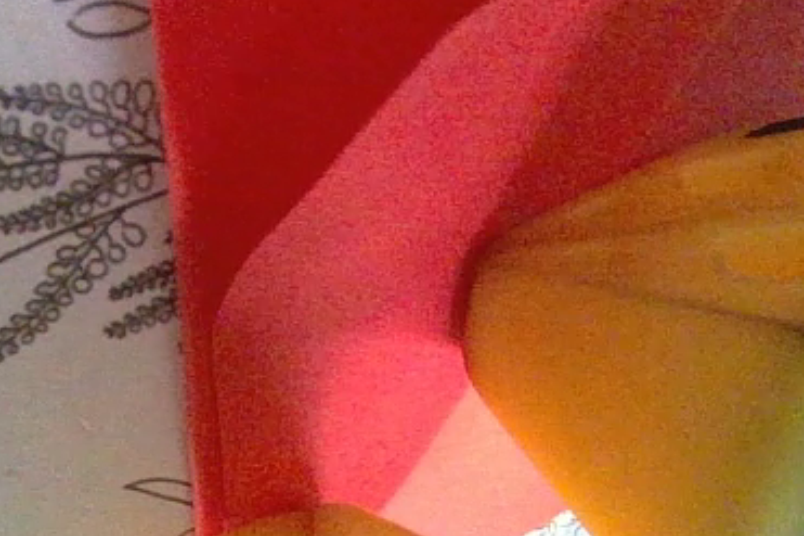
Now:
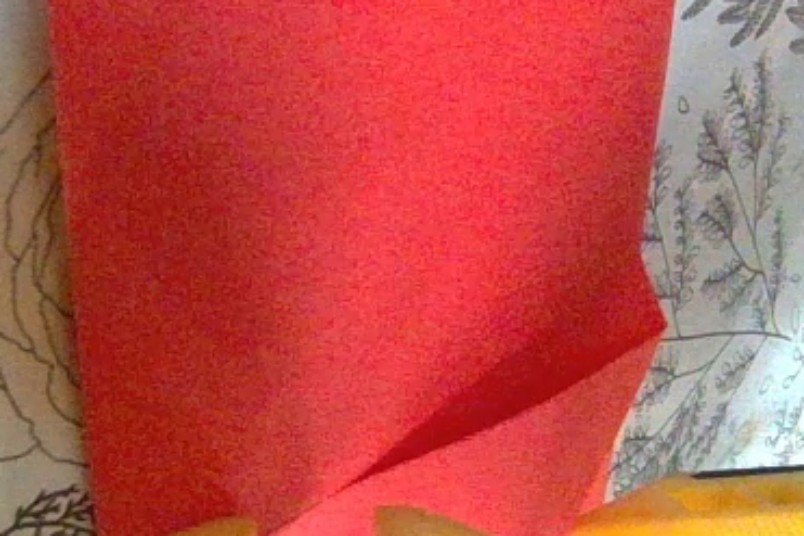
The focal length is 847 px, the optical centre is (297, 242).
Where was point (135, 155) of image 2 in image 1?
moved
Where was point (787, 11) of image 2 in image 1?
out of view
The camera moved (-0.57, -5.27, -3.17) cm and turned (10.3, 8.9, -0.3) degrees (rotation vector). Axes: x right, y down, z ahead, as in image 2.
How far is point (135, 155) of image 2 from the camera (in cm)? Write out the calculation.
In image 1: it moved, so can't triangulate
Depth by eye ≈ 7.1 cm
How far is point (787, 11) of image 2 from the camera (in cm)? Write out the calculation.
In image 1: out of view, so can't triangulate
Depth by eye ≈ 15.1 cm
